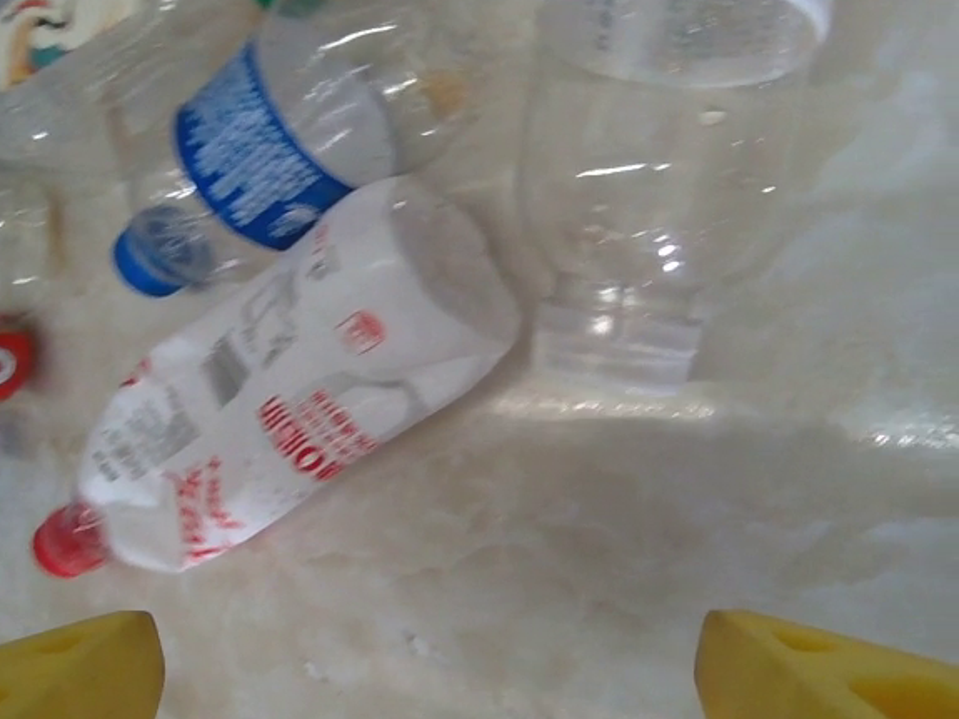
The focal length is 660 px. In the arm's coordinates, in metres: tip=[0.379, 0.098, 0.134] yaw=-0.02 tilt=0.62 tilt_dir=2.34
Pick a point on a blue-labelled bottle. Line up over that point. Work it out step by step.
Blue-labelled bottle: pixel (276, 130)
Where the gripper would land: (606, 496)
Gap right in the image ≈ -0.078 m
Gap up in the image ≈ 0.106 m
Image right, in the arm's axes = (cos(yaw), sin(yaw)) = (cos(-0.02), sin(-0.02)) = (1.000, -0.020)
Image up, in the arm's axes = (-sin(yaw), cos(yaw)) = (0.020, 1.000)
Move = gap right × image right + gap up × image up = -0.078 × (1.000, -0.020) + 0.106 × (0.020, 1.000) = (-0.076, 0.108) m
Target = tip + move = (0.379, 0.098) + (-0.076, 0.108) = (0.303, 0.206) m
Distance to move = √((-0.076)² + 0.108²) = 0.132 m
Lined up before moving (within 0.02 m)? 0.132 ≥ 0.02, so no
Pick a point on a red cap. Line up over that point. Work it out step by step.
Red cap: pixel (69, 541)
Where the gripper would land: (606, 496)
Gap right in the image ≈ -0.221 m
Gap up in the image ≈ -0.032 m
Image right, in the arm's axes = (cos(yaw), sin(yaw)) = (cos(-0.02), sin(-0.02)) = (1.000, -0.020)
Image up, in the arm's axes = (-sin(yaw), cos(yaw)) = (0.020, 1.000)
Move = gap right × image right + gap up × image up = -0.221 × (1.000, -0.020) + (-0.032) × (0.020, 1.000) = (-0.222, -0.028) m
Target = tip + move = (0.379, 0.098) + (-0.222, -0.028) = (0.157, 0.070) m
Distance to move = √((-0.222)² + (-0.028)²) = 0.224 m
Lined up before moving (within 0.02 m)? 0.224 ≥ 0.02, so no
